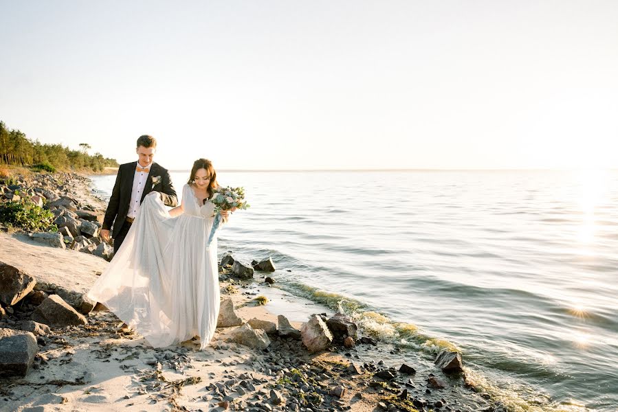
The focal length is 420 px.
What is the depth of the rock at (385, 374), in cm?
663.7
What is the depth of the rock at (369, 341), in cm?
814.8
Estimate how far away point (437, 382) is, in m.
6.559
